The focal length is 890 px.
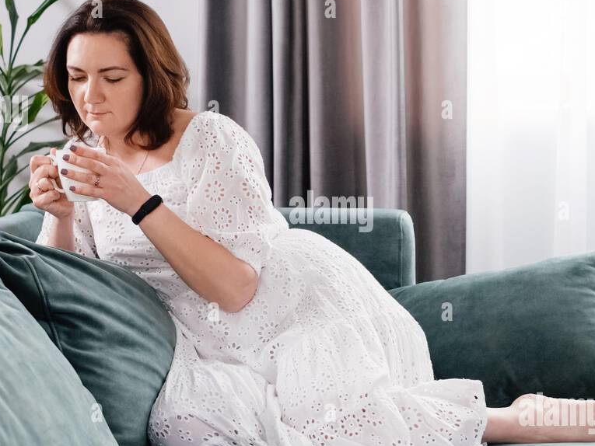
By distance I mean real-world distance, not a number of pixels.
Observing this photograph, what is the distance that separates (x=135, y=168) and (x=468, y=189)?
3.98ft

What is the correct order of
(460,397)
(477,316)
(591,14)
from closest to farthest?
1. (460,397)
2. (477,316)
3. (591,14)

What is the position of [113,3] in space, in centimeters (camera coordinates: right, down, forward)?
(-35, -41, 171)

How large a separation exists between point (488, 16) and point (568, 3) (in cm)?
22

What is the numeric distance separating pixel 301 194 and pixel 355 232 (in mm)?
593

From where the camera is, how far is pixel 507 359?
1.73 m

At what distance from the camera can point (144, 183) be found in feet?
5.52

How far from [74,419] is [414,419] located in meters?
0.54

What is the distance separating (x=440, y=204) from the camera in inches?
100

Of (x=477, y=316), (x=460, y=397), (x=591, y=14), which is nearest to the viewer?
(x=460, y=397)

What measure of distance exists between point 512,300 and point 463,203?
79 cm

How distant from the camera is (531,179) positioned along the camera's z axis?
102 inches

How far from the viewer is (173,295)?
5.37 feet

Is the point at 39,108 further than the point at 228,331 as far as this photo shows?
Yes

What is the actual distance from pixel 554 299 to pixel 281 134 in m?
1.09

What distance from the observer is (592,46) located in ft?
8.22

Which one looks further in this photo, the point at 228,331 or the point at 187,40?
the point at 187,40

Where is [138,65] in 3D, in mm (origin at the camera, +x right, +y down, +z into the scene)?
(-296, -294, 1686)

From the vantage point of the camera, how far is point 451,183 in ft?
8.35

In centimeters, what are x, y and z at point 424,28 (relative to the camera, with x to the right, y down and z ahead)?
(36, -56, 254)

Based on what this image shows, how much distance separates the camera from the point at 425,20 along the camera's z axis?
2538mm

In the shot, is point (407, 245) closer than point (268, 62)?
Yes

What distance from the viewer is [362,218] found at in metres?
2.05
